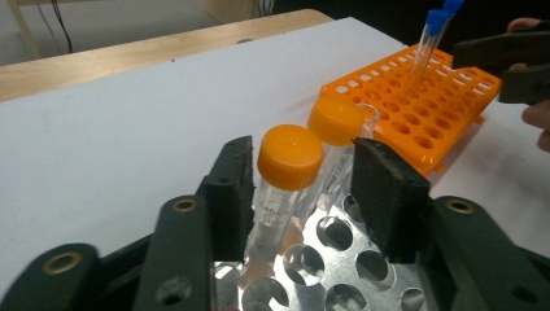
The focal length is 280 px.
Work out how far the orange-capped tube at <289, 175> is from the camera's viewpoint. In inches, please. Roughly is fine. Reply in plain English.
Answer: The distance between the lens and the orange-capped tube at <289, 175> is 3 in.
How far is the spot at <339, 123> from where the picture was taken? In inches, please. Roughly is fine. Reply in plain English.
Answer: The spot at <339, 123> has a depth from the camera of 4 in.
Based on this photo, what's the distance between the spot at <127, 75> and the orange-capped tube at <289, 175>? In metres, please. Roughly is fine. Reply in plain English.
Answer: Going straight from the spot at <127, 75> to the orange-capped tube at <289, 175> covers 0.30 m.
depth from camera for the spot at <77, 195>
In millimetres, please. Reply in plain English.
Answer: The range from the camera to the spot at <77, 195> is 207 mm.
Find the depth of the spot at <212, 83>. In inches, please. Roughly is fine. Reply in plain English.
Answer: In camera coordinates, the spot at <212, 83> has a depth of 13 in.
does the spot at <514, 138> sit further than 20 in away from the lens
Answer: No.
